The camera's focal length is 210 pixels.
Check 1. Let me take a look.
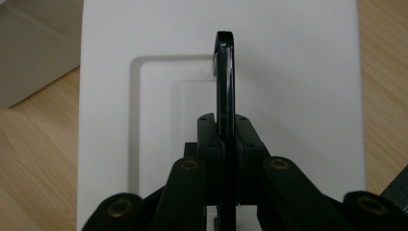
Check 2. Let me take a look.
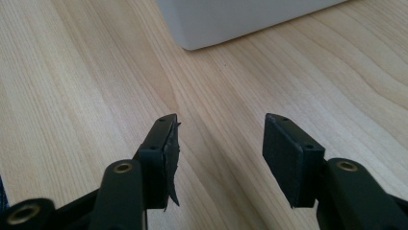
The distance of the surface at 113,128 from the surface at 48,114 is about 5.2 cm.
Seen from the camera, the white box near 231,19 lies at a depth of 12.0 cm.
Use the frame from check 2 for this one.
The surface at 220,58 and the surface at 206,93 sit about 2.7 cm from each other.
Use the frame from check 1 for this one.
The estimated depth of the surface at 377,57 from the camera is 23.1 cm.
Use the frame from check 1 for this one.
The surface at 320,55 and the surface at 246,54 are 4.9 cm apart.
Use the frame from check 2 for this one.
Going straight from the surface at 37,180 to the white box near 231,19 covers 15.7 cm.
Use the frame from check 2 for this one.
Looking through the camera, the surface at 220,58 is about 14.1 cm away.
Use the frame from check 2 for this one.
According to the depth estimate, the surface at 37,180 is 13.3 cm from the camera.
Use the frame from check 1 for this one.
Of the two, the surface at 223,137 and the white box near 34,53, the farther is the white box near 34,53.
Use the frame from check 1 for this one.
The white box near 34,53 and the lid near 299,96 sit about 22.6 cm from each other.
